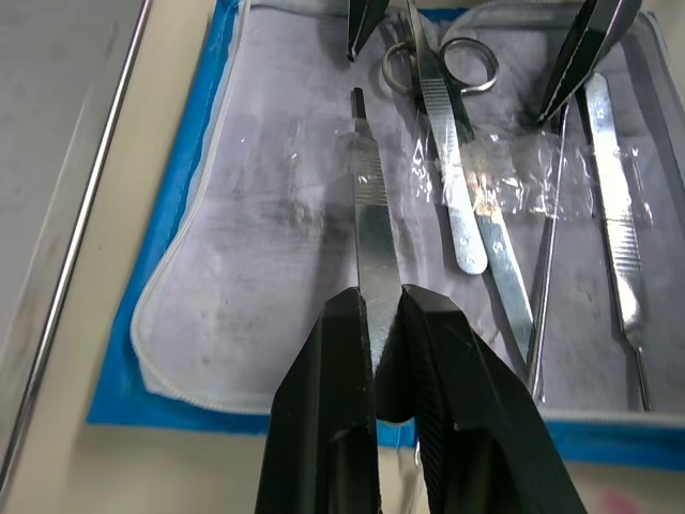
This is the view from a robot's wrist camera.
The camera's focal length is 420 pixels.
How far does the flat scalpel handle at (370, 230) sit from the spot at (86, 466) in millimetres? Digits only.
96
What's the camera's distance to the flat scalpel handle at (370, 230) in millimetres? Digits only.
116
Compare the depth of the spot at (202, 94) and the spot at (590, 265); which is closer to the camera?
spot at (590, 265)
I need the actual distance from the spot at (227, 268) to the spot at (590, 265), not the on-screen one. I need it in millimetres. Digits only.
105
